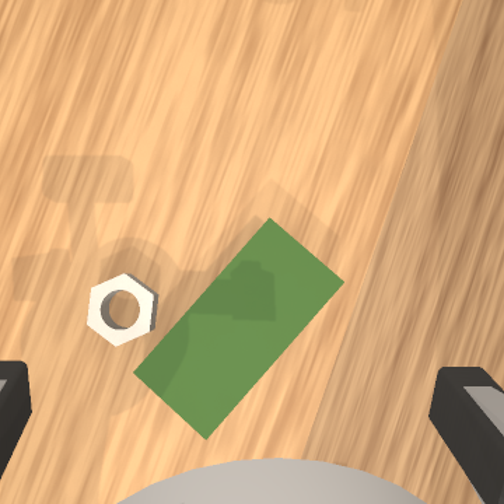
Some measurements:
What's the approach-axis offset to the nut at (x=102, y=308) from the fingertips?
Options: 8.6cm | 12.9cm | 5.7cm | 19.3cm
19.3cm
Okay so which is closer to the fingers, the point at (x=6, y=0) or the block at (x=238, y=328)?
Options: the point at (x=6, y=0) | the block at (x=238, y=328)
the block at (x=238, y=328)
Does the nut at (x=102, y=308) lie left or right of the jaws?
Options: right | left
left
